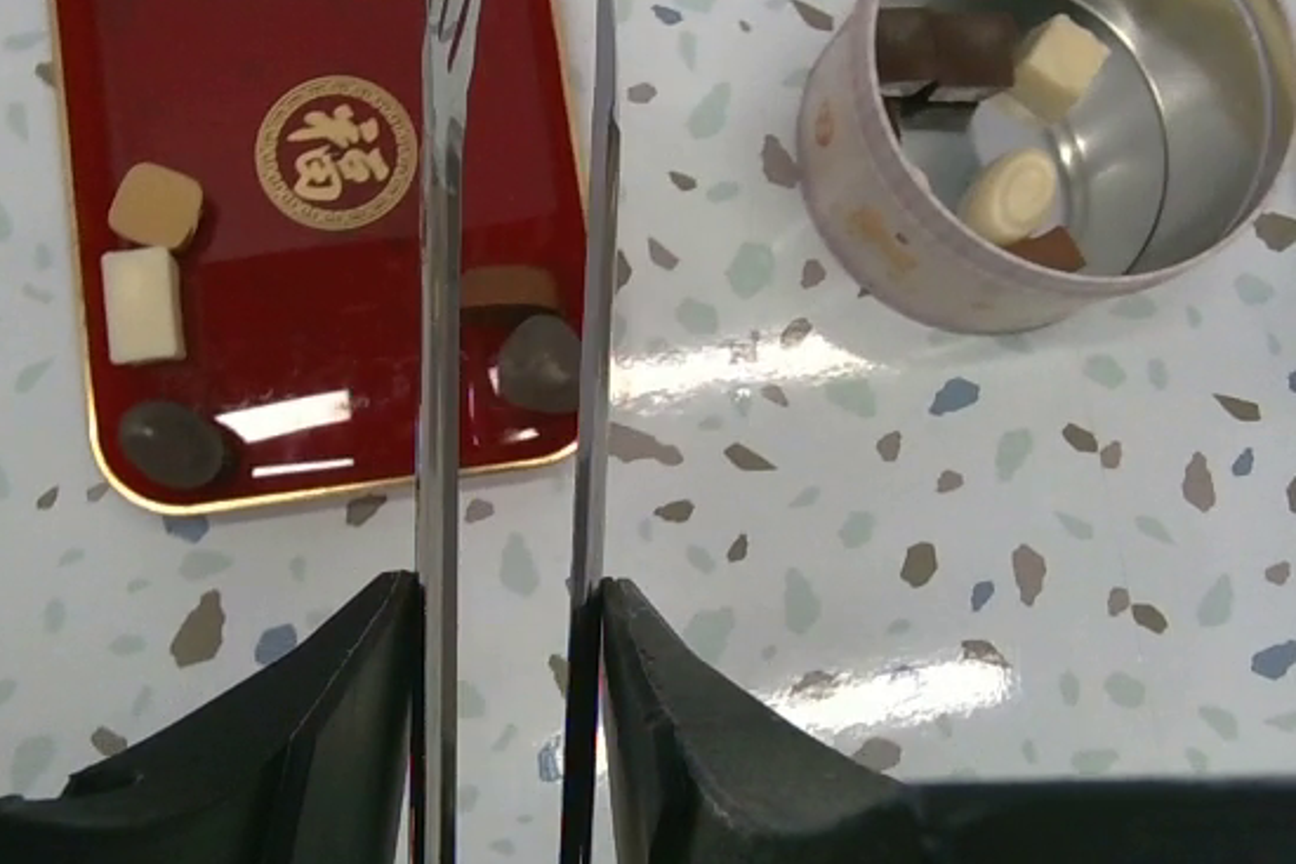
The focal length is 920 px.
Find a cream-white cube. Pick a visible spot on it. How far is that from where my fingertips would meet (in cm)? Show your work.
Where the fingertips would meet: at (506, 594), depth ≈ 14.8 cm
Cream-white cube: at (142, 281), depth ≈ 29.2 cm
Ahead = object depth - fingertip depth = 29.2 - 14.8 = 14.4 cm
Right of the fingertips ≈ -12.4 cm
Down from the fingertips ≈ -7.6 cm
Total distance = √(ahead² + right² + down²) = √(14.4² + (-12.4)² + (-7.6)²) = 20.5 cm
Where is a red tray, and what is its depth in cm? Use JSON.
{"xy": [229, 1], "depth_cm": 32.2}
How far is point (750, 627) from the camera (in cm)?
31.1
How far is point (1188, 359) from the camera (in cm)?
32.9
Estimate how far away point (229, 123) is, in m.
0.32
